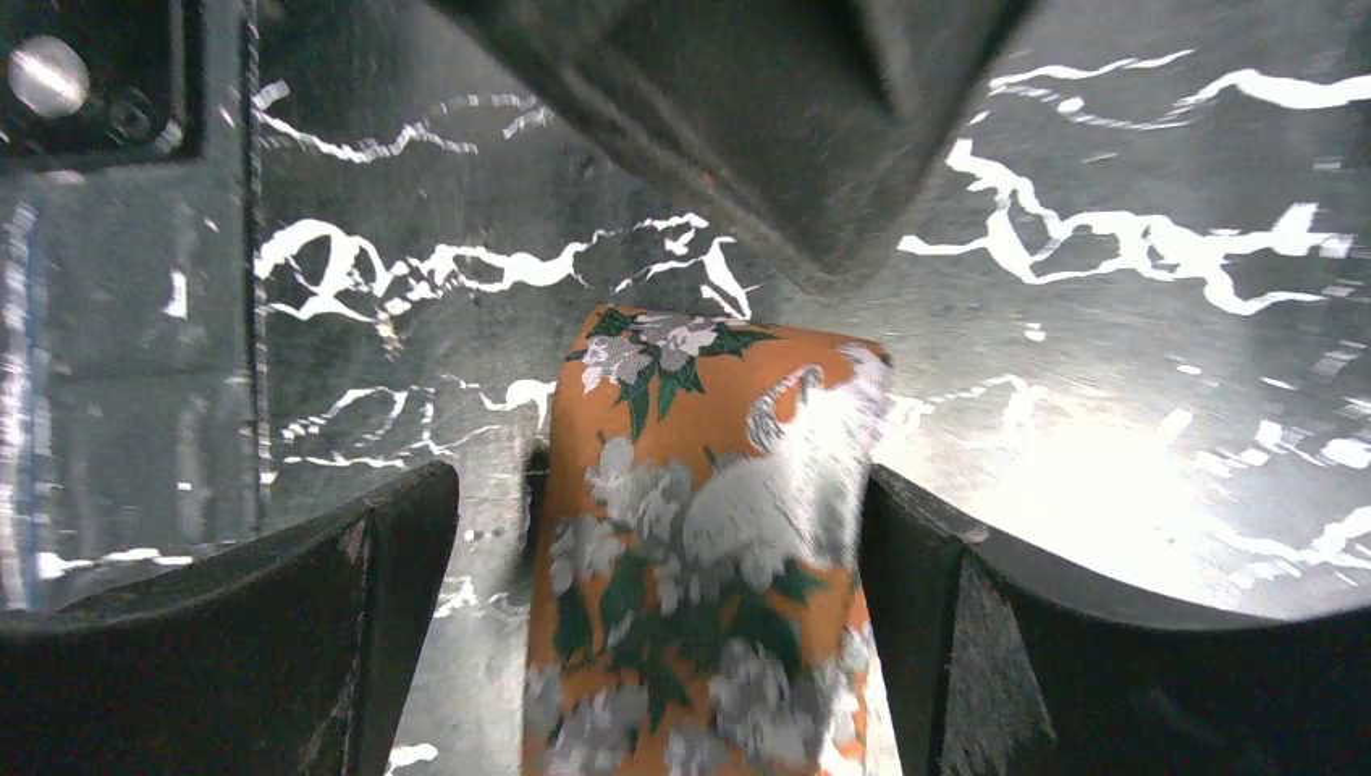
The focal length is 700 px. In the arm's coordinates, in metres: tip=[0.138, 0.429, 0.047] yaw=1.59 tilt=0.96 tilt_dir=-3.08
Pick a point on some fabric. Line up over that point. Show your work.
Fabric: pixel (702, 647)
Where the gripper would land: (649, 478)
Gap right in the image ≈ 0.011 m
Gap up in the image ≈ -0.029 m
Image right, in the arm's axes = (cos(yaw), sin(yaw)) = (cos(1.59), sin(1.59)) = (-0.019, 1.000)
Image up, in the arm's axes = (-sin(yaw), cos(yaw)) = (-1.000, -0.019)
Move = gap right × image right + gap up × image up = 0.011 × (-0.019, 1.000) + (-0.029) × (-1.000, -0.019) = (0.029, 0.012) m
Target = tip + move = (0.138, 0.429) + (0.029, 0.012) = (0.167, 0.441) m
Length of the move = √(0.029² + 0.012²) = 0.031 m
Lined up before the move (within 0.02 m)? 0.031 ≥ 0.02, so no
